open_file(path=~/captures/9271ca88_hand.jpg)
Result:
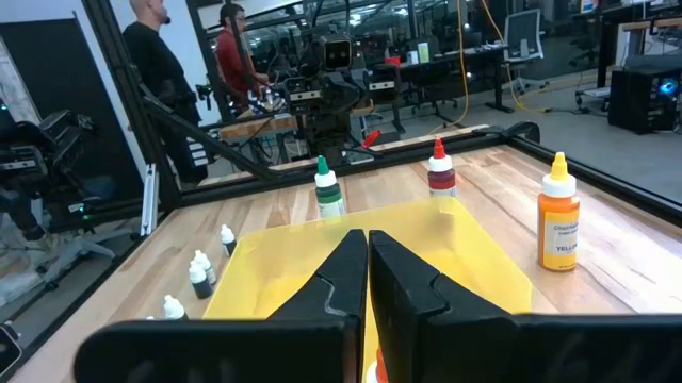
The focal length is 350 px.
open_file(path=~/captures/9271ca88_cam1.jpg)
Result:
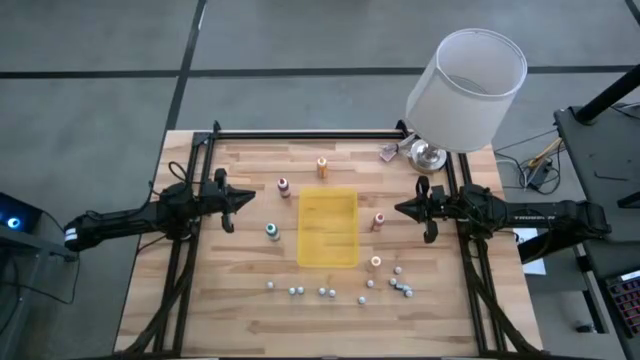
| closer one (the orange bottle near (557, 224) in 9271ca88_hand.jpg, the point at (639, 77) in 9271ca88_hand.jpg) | The orange bottle near (557, 224) in 9271ca88_hand.jpg. |
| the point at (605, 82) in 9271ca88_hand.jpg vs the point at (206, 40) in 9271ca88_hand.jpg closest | The point at (206, 40) in 9271ca88_hand.jpg. |
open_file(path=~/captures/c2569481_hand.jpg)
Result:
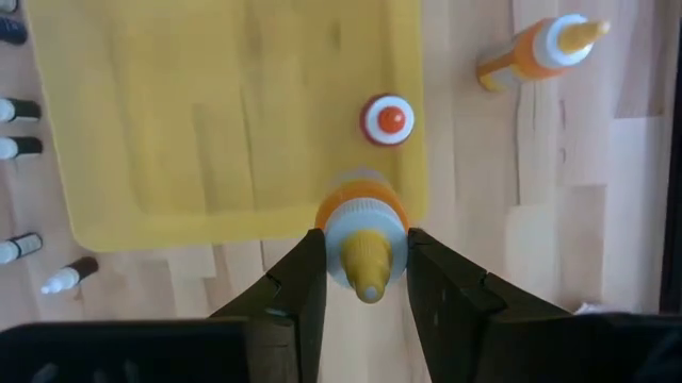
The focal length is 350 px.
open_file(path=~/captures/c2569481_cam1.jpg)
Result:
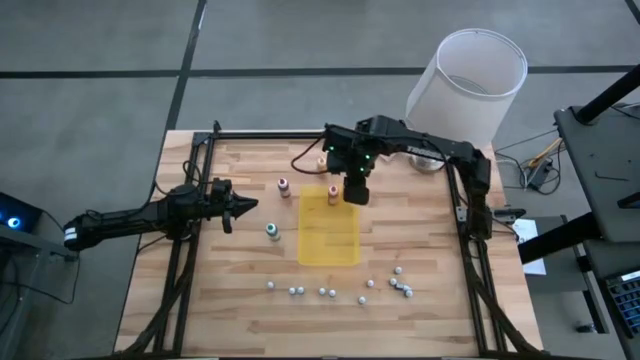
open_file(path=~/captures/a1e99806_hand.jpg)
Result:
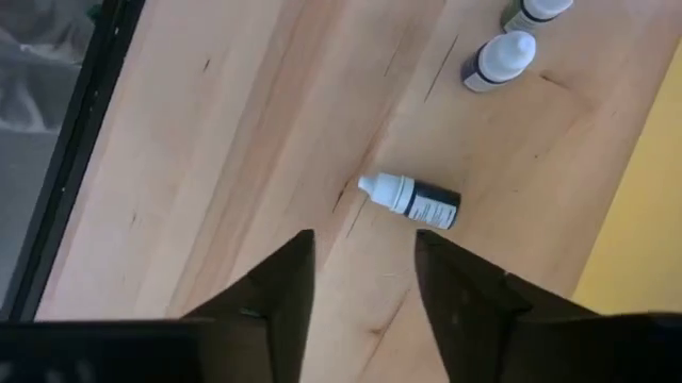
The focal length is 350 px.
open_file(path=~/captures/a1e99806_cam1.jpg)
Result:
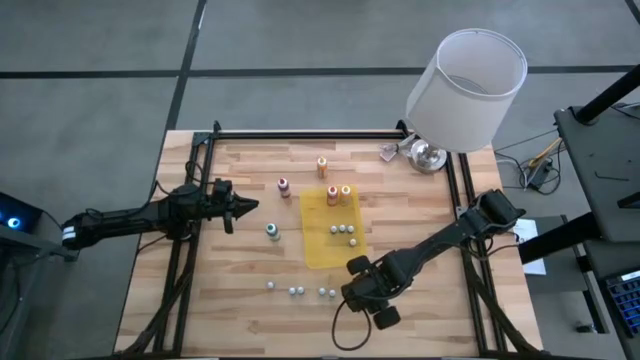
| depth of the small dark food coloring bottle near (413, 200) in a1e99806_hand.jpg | 0.5 ft. |
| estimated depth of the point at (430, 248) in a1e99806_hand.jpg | 0.3 ft. |
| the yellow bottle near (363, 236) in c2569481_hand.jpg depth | 0.3 ft. |
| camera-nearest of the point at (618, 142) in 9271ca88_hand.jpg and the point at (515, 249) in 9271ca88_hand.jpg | The point at (515, 249) in 9271ca88_hand.jpg. |
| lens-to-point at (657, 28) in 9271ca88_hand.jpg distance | 10.1 ft. |
